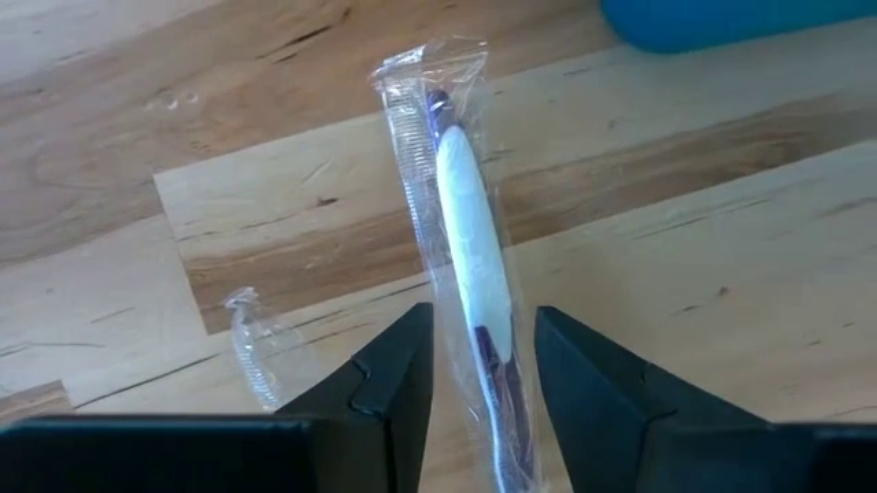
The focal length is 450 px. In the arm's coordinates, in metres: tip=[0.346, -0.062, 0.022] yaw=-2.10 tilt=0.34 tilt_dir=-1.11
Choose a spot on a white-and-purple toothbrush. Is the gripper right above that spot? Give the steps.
White-and-purple toothbrush: at (470, 260)
Spot straight below the gripper: (482, 327)
Error right in the picture ~ -0.004 m
Error up in the picture ~ 0.017 m
Picture right, in the arm's axes = (cos(yaw), sin(yaw)) = (cos(-2.10), sin(-2.10)) = (-0.505, -0.863)
Picture up, in the arm's axes = (-sin(yaw), cos(yaw)) = (0.863, -0.505)
Move = error right * picture right + error up * picture up = -0.004 * (-0.505, -0.863) + 0.017 * (0.863, -0.505) = (0.017, -0.005) m
New position = tip + move = (0.346, -0.062) + (0.017, -0.005) = (0.363, -0.067) m
Distance to move = sqrt(0.017**2 + (-0.005)**2) = 0.018 m
Lined up (within 0.02 m)? 0.018 < 0.02, so yes
